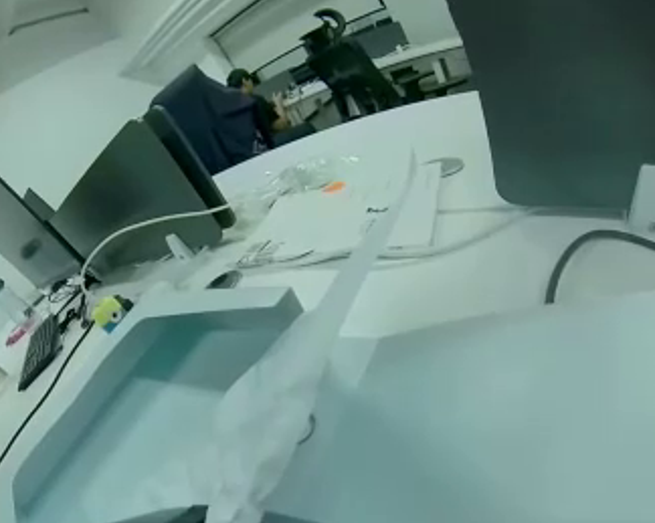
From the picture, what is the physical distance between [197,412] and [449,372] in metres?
0.20

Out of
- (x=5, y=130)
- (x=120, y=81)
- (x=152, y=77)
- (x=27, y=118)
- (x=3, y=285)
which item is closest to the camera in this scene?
(x=3, y=285)

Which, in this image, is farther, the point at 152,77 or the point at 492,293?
the point at 152,77

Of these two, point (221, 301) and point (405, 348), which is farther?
point (221, 301)

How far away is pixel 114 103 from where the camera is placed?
2926mm

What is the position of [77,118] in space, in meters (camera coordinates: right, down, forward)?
(-2.409, -1.738, 2.543)

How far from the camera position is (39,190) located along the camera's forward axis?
6.902 ft

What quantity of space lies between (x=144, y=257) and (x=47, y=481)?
21.85 inches

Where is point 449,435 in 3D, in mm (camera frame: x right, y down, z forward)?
(75, 91, 161)

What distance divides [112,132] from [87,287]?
3.03m

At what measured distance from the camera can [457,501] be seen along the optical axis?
129 millimetres

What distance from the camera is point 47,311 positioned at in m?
0.84

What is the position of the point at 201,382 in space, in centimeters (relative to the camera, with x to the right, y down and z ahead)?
(-11.4, 11.1, 25.2)

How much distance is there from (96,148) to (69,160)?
1.099 ft

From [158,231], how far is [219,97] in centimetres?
84.7

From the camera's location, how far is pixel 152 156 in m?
0.43

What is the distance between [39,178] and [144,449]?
329.7 centimetres

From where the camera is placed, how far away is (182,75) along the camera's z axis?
1.17 metres

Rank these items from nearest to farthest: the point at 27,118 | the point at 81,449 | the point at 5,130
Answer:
the point at 81,449, the point at 5,130, the point at 27,118

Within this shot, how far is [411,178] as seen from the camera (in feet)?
1.43

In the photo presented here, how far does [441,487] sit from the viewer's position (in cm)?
13.7

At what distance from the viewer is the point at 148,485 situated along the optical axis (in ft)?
0.55

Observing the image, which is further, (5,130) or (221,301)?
(5,130)
